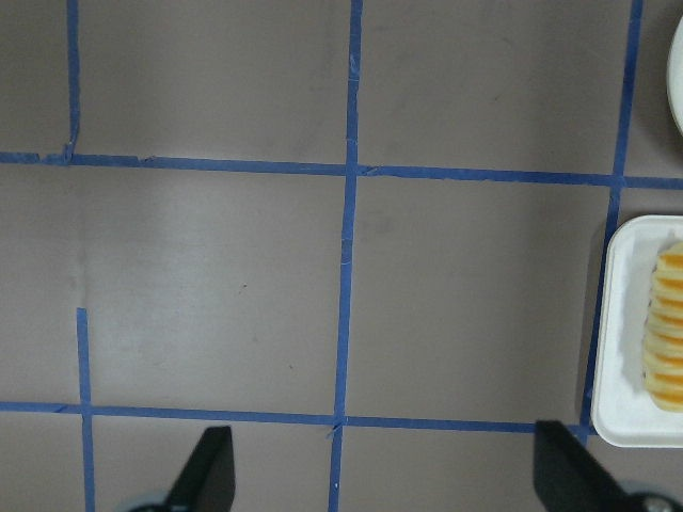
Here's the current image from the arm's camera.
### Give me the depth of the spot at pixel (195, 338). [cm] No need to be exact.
47

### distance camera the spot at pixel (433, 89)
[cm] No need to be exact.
43

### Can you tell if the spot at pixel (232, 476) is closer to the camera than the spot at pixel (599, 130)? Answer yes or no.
yes

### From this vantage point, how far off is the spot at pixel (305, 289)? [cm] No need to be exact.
46

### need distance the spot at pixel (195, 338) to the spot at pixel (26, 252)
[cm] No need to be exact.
17

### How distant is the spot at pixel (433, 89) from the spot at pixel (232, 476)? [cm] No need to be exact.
37

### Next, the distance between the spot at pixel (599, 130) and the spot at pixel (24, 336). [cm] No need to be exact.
56

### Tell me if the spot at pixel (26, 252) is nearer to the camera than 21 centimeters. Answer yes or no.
no

